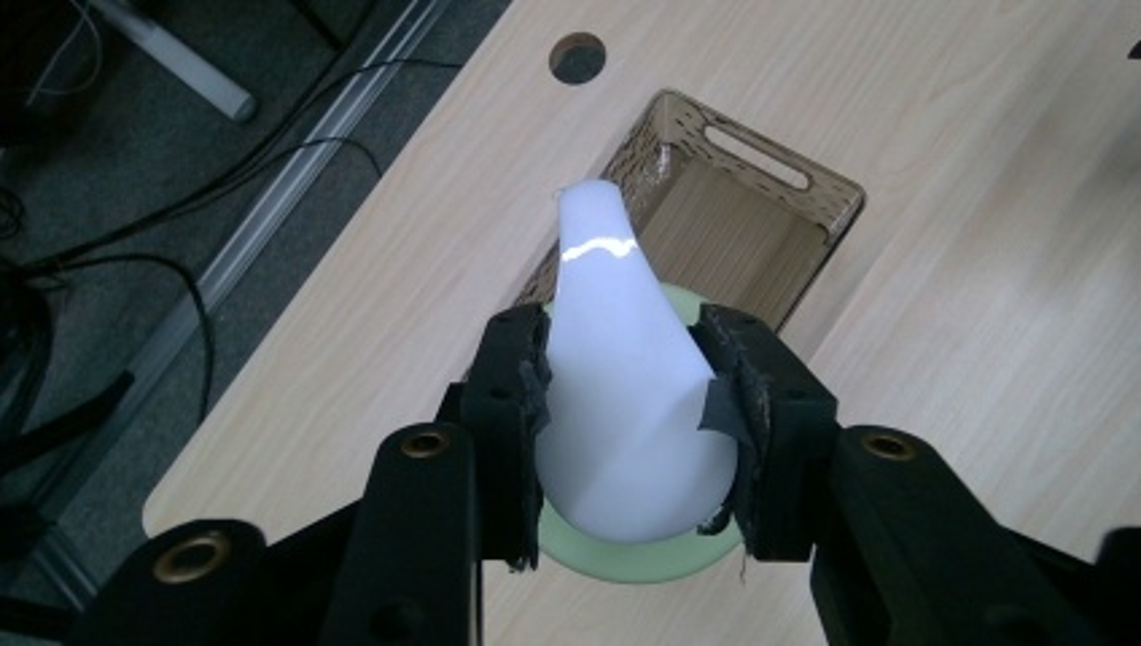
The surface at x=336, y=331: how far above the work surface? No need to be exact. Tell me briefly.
Its height is 0 mm.

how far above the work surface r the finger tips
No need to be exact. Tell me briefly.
I'd estimate 334 mm.

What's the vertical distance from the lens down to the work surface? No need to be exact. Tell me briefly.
It's 447 mm up.

